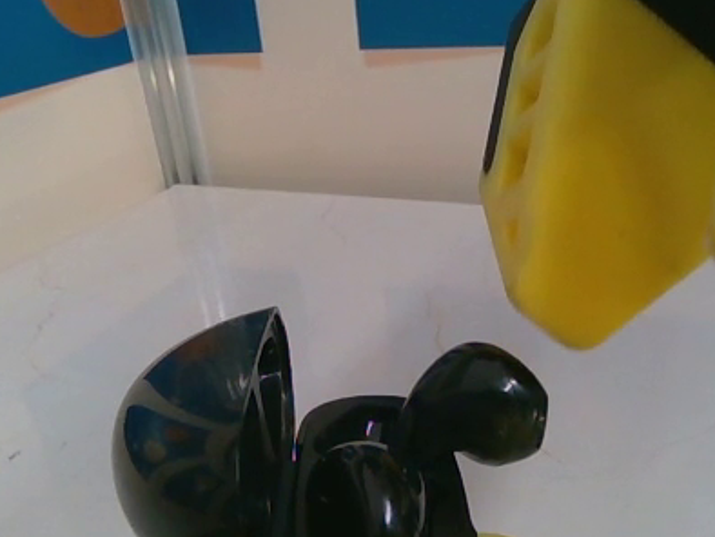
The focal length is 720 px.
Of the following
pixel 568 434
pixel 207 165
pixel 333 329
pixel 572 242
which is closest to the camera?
pixel 572 242

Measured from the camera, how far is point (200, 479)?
0.062 m

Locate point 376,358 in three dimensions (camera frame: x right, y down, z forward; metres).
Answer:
(0.011, 0.053, 0.420)

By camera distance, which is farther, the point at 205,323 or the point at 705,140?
the point at 205,323

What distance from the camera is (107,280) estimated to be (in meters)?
0.567

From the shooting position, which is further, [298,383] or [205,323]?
[205,323]

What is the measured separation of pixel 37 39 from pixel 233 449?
0.702 m

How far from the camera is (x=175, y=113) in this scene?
31.60 inches

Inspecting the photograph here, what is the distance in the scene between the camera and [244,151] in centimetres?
80.6

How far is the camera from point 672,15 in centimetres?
12.0

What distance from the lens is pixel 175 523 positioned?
62mm

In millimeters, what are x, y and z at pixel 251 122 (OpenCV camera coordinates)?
(-114, -157, 787)

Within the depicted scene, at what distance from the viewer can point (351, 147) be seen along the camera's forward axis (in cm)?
74.2

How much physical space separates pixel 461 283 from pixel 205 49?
43.8cm

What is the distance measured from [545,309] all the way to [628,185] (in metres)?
0.025

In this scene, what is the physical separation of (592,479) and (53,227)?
22.39 inches

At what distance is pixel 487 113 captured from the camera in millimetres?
663

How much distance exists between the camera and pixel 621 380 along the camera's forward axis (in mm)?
372

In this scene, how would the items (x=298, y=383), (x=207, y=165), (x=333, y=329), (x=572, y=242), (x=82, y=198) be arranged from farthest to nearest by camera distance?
1. (x=207, y=165)
2. (x=82, y=198)
3. (x=333, y=329)
4. (x=298, y=383)
5. (x=572, y=242)

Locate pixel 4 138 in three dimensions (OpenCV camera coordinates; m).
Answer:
(-0.311, -0.114, 0.643)

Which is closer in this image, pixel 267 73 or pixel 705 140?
pixel 705 140

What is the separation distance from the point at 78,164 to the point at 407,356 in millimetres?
453

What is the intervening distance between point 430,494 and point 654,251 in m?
0.057
